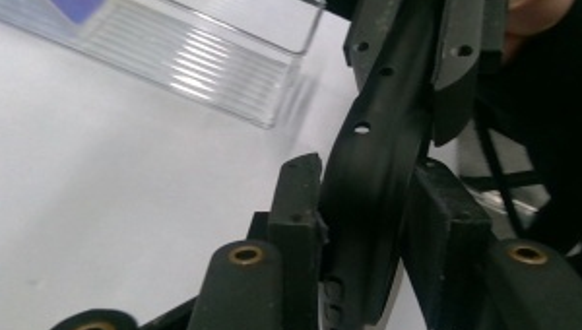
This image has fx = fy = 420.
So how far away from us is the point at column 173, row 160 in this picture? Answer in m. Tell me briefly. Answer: The camera is separated from the point at column 173, row 160 by 0.286 m.
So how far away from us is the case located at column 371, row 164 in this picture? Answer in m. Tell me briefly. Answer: The camera is separated from the case located at column 371, row 164 by 0.085 m.
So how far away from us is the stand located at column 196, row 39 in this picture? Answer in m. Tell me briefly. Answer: The camera is separated from the stand located at column 196, row 39 by 0.377 m.
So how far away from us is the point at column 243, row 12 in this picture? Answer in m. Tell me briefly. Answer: The camera is separated from the point at column 243, row 12 by 0.432 m.
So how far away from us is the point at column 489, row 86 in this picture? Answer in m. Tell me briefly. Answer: The camera is separated from the point at column 489, row 86 by 0.249 m.
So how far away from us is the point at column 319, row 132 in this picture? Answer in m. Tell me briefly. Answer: The camera is separated from the point at column 319, row 132 by 0.351 m.
